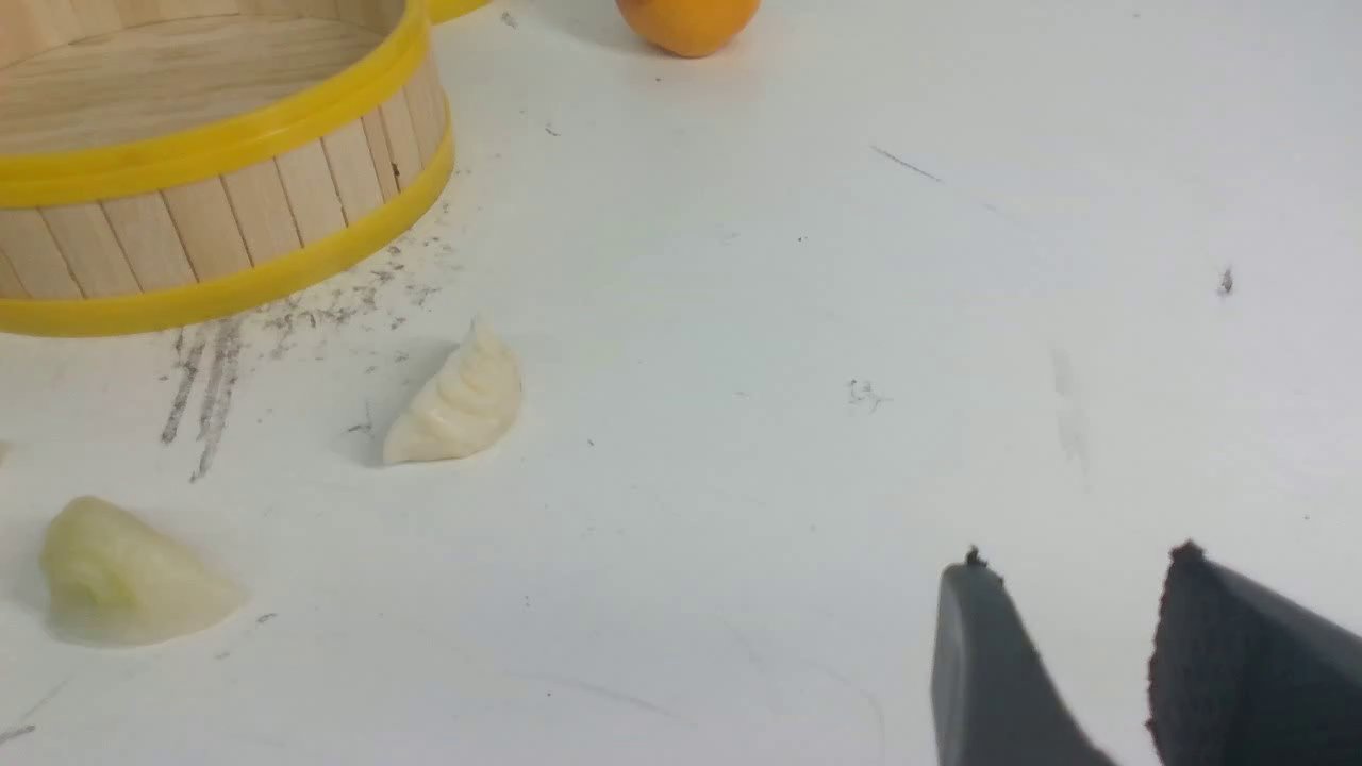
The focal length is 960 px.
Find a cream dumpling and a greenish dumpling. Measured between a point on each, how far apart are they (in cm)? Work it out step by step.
Cream dumpling: at (459, 405), depth: about 29.6 cm
Greenish dumpling: at (122, 580), depth: about 24.7 cm
Difference across the image: about 8.5 cm
Depth difference = 29.6 - 24.7 = 4.9 cm
Straight-line distance = sqrt(difference across the image^2 + depth difference^2) = sqrt(8.5^2 + 4.9^2) = 9.8 cm
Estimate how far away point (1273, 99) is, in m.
0.454
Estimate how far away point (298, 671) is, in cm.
24.4
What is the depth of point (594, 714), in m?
0.234
